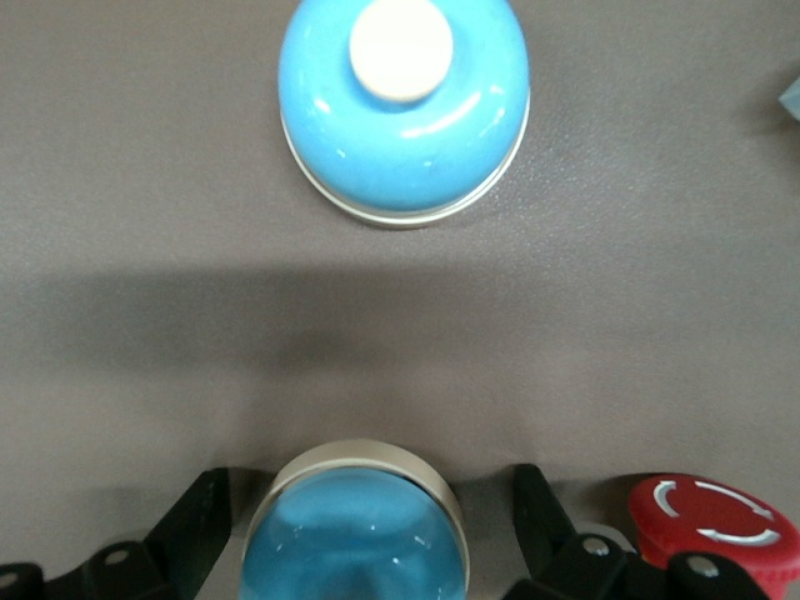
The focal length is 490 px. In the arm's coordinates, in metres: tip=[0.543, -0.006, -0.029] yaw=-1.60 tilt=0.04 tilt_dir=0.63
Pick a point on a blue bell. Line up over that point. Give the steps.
Blue bell: pixel (355, 520)
Where the gripper would land: (370, 478)
Gap right in the picture: about 0.001 m
Gap up in the picture: about 0.012 m (as if seen from straight overhead; perspective puts the point's pixel below the landing spot)
Picture right, in the arm's axes = (cos(yaw), sin(yaw)) = (cos(-1.60), sin(-1.60)) = (-0.029, -1.000)
Picture up, in the arm's axes = (-sin(yaw), cos(yaw)) = (1.000, -0.029)
Move = gap right * picture right + gap up * picture up = 0.001 * (-0.029, -1.000) + 0.012 * (1.000, -0.029) = (0.012, -0.001) m
Target = tip + move = (0.543, -0.006) + (0.012, -0.001) = (0.555, -0.007) m
Length of the move = sqrt(0.012^2 + (-0.001)^2) = 0.012 m
Lined up already (within 0.02 m)? 0.012 < 0.02, so yes
